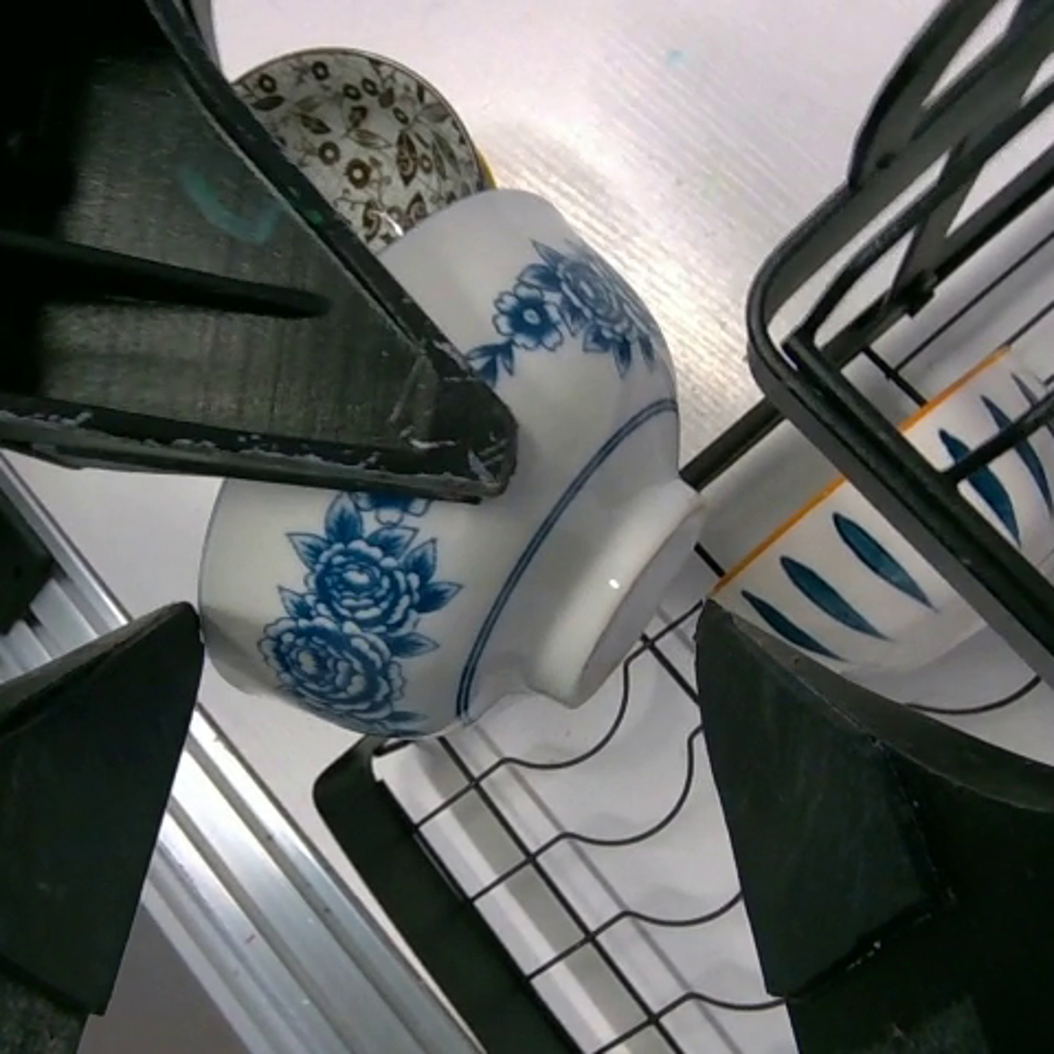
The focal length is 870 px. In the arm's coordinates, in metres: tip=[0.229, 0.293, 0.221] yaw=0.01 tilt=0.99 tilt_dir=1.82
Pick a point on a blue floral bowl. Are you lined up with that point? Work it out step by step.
Blue floral bowl: pixel (391, 615)
Where the gripper would land if lowered vertically: (442, 628)
Error right in the image ≈ -0.003 m
Error up in the image ≈ 0.003 m
Image right, in the arm's axes = (cos(yaw), sin(yaw)) = (cos(0.01), sin(0.01)) = (1.000, 0.010)
Image up, in the arm's axes = (-sin(yaw), cos(yaw)) = (-0.010, 1.000)
Move = error right * image right + error up * image up = -0.003 * (1.000, 0.010) + 0.003 * (-0.010, 1.000) = (-0.003, 0.003) m
New position = tip + move = (0.229, 0.293) + (-0.003, 0.003) = (0.226, 0.296) m
Distance to move = sqrt((-0.003)^2 + 0.003^2) = 0.004 m
Lined up (within 0.02 m)? 0.004 < 0.02, so yes
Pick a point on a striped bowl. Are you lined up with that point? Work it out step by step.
Striped bowl: pixel (835, 582)
Where the gripper would land if lowered vertically: (442, 628)
Error right in the image ≈ 0.067 m
Error up in the image ≈ 0.008 m
Image right, in the arm's axes = (cos(yaw), sin(yaw)) = (cos(0.01), sin(0.01)) = (1.000, 0.010)
Image up, in the arm's axes = (-sin(yaw), cos(yaw)) = (-0.010, 1.000)
Move = error right * image right + error up * image up = 0.067 * (1.000, 0.010) + 0.008 * (-0.010, 1.000) = (0.067, 0.009) m
New position = tip + move = (0.229, 0.293) + (0.067, 0.009) = (0.296, 0.302) m
Distance to move = sqrt(0.067^2 + 0.009^2) = 0.068 m
Lined up (within 0.02 m)? 0.068 >= 0.02, so no
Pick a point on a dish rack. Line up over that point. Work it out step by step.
Dish rack: pixel (541, 850)
Where the gripper would land if lowered vertically: (442, 628)
Error right in the image ≈ -0.038 m (measured in the arm's xy plane; from this camera angle, the point appears right of the landing spot)
Error up in the image ≈ -0.096 m
Image right, in the arm's axes = (cos(yaw), sin(yaw)) = (cos(0.01), sin(0.01)) = (1.000, 0.010)
Image up, in the arm's axes = (-sin(yaw), cos(yaw)) = (-0.010, 1.000)
Move = error right * image right + error up * image up = -0.038 * (1.000, 0.010) + (-0.096) * (-0.010, 1.000) = (-0.037, -0.096) m
New position = tip + move = (0.229, 0.293) + (-0.037, -0.096) = (0.192, 0.197) m
Distance to move = sqrt((-0.037)^2 + (-0.096)^2) = 0.103 m
Lined up already (within 0.02 m)? 0.103 >= 0.02, so no
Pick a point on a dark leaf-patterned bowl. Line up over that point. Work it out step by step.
Dark leaf-patterned bowl: pixel (372, 132)
Where the gripper would land if lowered vertically: (442, 628)
Error right in the image ≈ -0.092 m
Error up in the image ≈ 0.183 m
Image right, in the arm's axes = (cos(yaw), sin(yaw)) = (cos(0.01), sin(0.01)) = (1.000, 0.010)
Image up, in the arm's axes = (-sin(yaw), cos(yaw)) = (-0.010, 1.000)
Move = error right * image right + error up * image up = -0.092 * (1.000, 0.010) + 0.183 * (-0.010, 1.000) = (-0.094, 0.182) m
New position = tip + move = (0.229, 0.293) + (-0.094, 0.182) = (0.135, 0.475) m
Distance to move = sqrt((-0.094)^2 + 0.182^2) = 0.205 m
Lined up already (within 0.02 m)? 0.205 >= 0.02, so no
